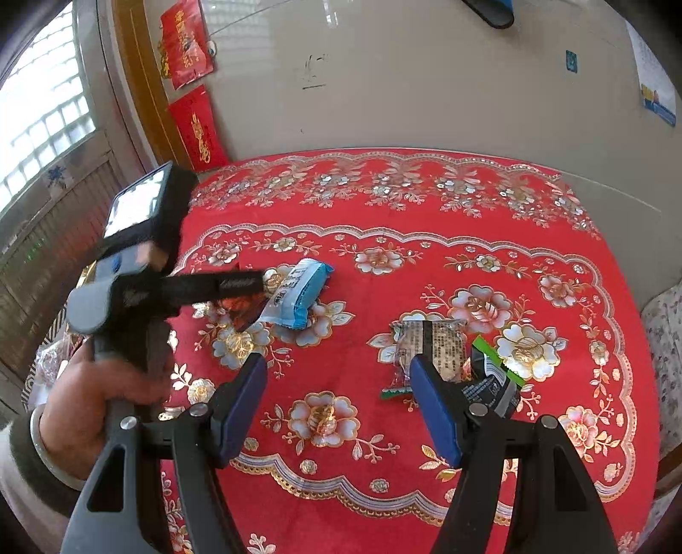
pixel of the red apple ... not in frame
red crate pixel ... not in this picture
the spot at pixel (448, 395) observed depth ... 8.5 centimetres
